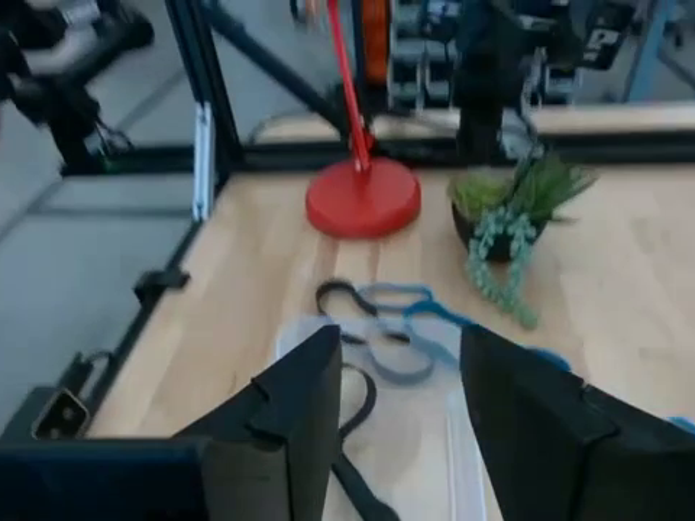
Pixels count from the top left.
How far does the spot at pixel (656, 350) lie from the point of view of this shot? Estimated at 395 millimeters.
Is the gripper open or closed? It is open.
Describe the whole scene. Two dark gripper fingers reach over a light wooden table, where blue, grey and black looped items lie on and around a pale, translucent object. Farther back on the table are a red round base with a thin red pole and a dark pot of green succulents, one of them trailing. Behind and to the left are black metal frame bars, a grey floor and assorted equipment.
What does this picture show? A robot gripper is over a wooden table that holds blue and black looped objects on a pale, translucent surface, a round red base with a pole, and a small potted plant.
Work out how far the spot at pixel (16, 417) is from the camera's viewpoint. Roughly 347 millimeters.
Compute the depth of the spot at (394, 420) in camera coordinates. I'd say 372 millimeters.
